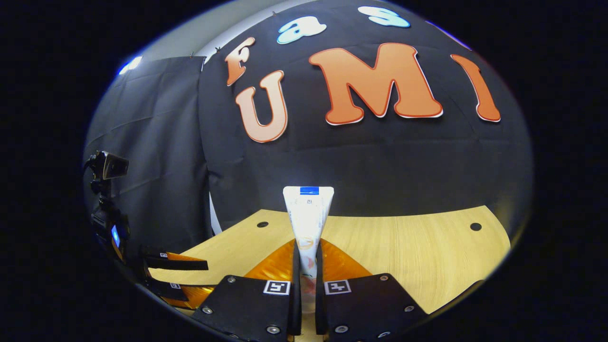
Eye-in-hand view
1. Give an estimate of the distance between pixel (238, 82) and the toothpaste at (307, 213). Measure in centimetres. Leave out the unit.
78.4
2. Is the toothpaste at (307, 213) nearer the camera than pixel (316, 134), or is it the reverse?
toothpaste at (307, 213)
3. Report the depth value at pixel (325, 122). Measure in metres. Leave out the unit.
0.456
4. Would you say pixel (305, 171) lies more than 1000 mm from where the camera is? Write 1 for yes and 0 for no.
0
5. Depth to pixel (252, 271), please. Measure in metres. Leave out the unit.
0.079
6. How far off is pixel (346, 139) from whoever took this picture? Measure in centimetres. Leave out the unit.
44.6
